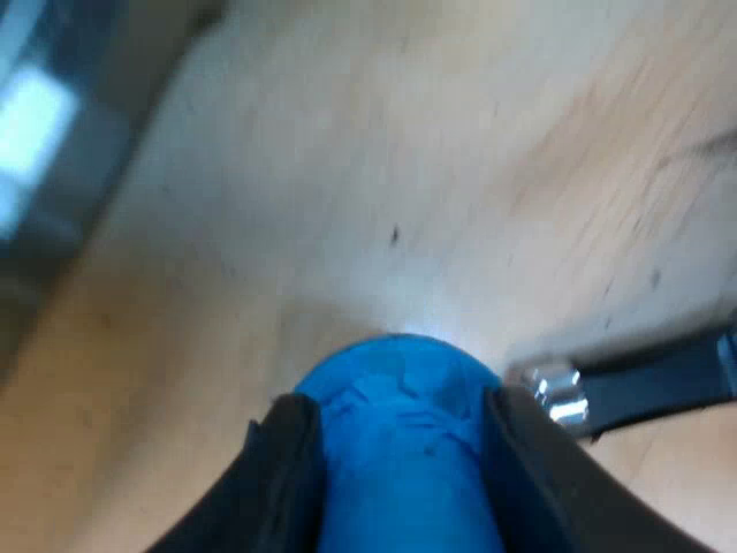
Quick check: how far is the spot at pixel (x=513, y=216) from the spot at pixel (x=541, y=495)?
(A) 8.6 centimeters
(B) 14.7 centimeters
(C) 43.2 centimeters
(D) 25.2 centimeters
B
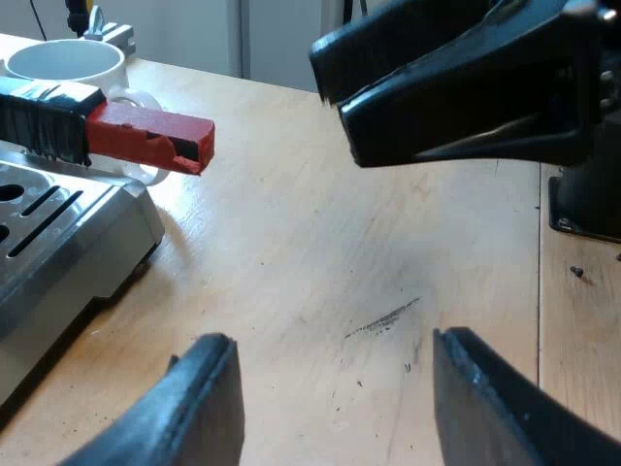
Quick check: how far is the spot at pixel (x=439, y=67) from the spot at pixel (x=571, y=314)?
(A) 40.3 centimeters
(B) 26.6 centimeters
B
